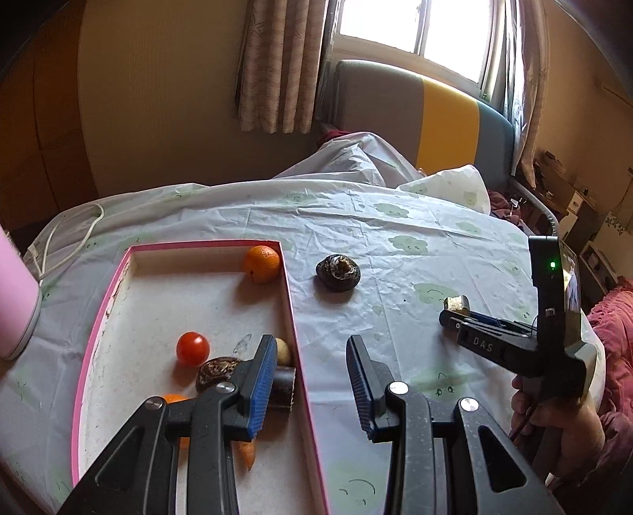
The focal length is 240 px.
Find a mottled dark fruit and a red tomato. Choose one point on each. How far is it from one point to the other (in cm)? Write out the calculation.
Mottled dark fruit: at (337, 270), depth ≈ 26.0 cm
Red tomato: at (192, 347), depth ≈ 17.2 cm
Offset in the image plane ≈ 13.8 cm
Depth offset = 26.0 − 17.2 = 8.8 cm
Straight-line distance = √(offset in the image plane² + depth offset²) = √(13.8² + 8.8²) = 16.4 cm
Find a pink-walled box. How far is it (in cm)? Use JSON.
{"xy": [165, 290], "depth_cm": 23.1}
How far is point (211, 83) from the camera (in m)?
0.797
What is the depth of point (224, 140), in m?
1.008
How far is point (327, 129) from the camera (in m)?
0.859
